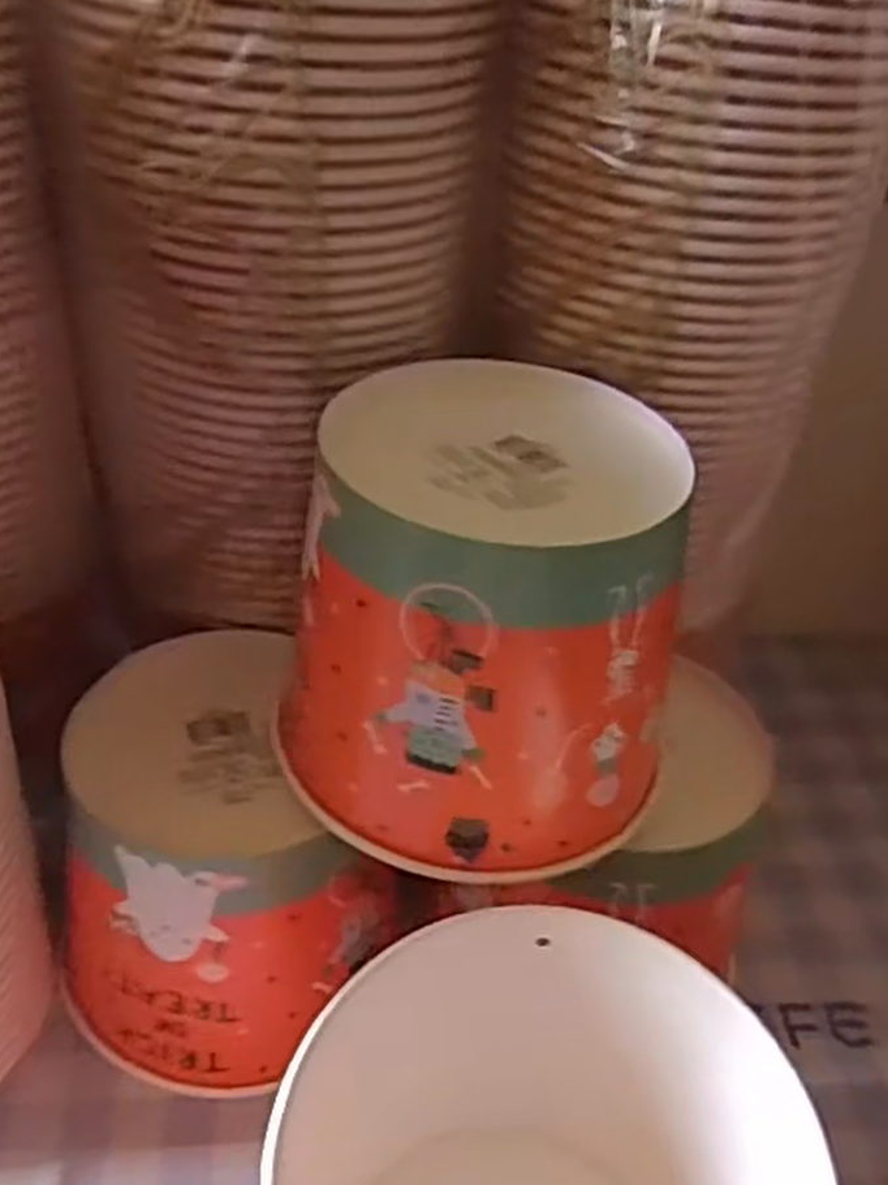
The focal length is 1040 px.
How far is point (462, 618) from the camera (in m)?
0.324
